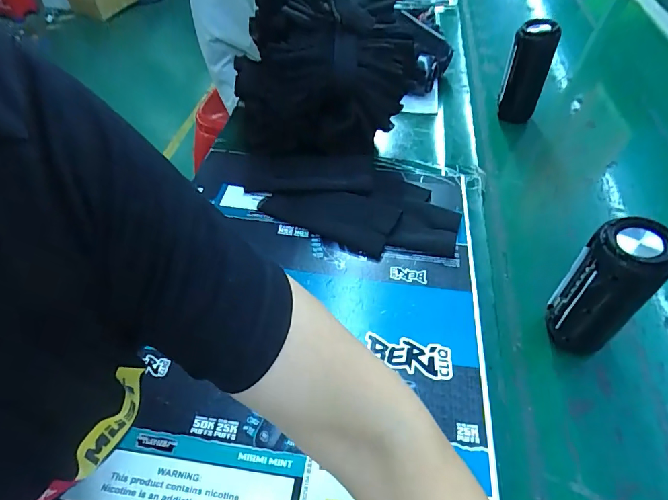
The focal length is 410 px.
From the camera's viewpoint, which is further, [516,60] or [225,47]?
[225,47]

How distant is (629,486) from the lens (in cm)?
34.0

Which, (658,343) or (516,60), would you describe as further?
(516,60)

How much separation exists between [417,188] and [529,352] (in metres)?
0.25

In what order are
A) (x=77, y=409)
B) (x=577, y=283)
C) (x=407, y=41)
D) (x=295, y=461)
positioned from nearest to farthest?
(x=77, y=409) < (x=295, y=461) < (x=577, y=283) < (x=407, y=41)

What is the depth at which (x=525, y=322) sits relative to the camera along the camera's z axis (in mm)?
449

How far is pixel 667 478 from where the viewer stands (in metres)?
0.35

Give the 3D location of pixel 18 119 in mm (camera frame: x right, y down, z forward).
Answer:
(-111, -46, 147)

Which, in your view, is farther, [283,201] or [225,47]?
[225,47]

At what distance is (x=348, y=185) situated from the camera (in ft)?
1.77

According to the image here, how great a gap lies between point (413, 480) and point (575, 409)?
0.772 feet

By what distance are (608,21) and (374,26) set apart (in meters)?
1.08

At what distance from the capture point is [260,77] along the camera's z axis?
0.53 meters

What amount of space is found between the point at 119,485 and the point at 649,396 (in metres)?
0.48

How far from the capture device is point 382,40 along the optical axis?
494 mm

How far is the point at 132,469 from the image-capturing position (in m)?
0.33

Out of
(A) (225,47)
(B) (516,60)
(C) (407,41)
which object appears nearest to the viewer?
(C) (407,41)

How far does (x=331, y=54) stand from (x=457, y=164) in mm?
237

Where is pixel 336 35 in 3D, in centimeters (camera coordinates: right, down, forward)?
(0.3, -24.4, 48.2)

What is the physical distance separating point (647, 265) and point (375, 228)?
0.869 feet

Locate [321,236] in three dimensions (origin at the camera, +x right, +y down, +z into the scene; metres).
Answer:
(-0.014, -0.016, 0.506)

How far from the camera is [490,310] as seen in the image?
45.1cm

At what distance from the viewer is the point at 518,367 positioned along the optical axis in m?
0.41
